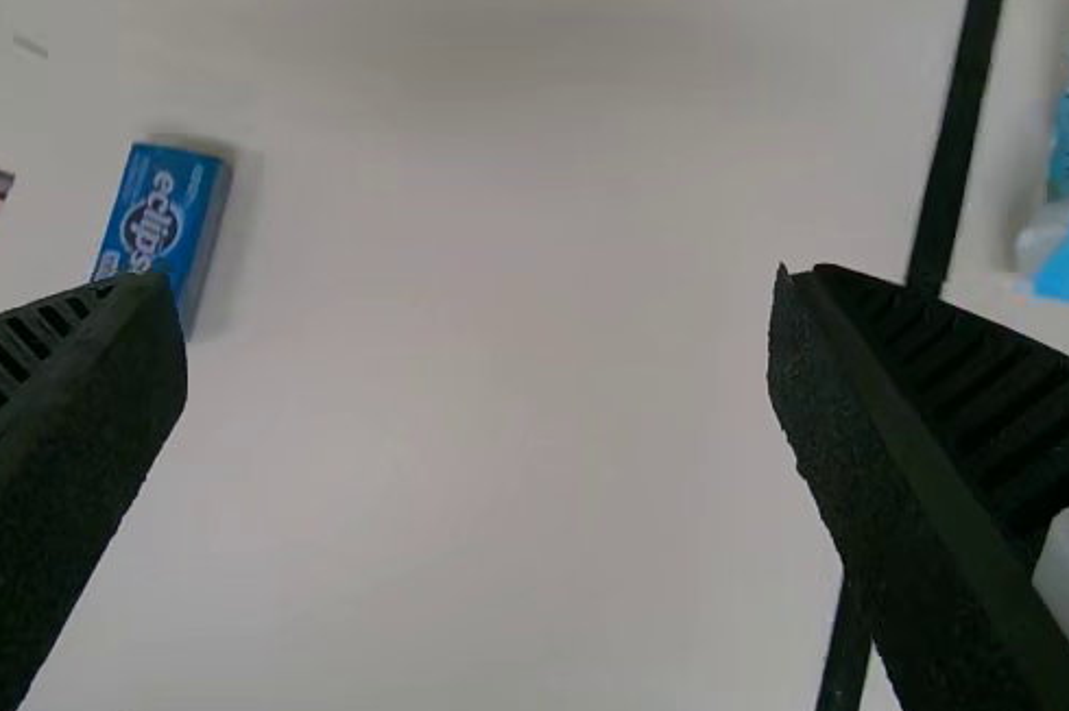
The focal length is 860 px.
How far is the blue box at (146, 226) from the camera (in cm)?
33.8
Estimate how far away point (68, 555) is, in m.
0.085
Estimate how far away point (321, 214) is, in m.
0.372
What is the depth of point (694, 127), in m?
0.393
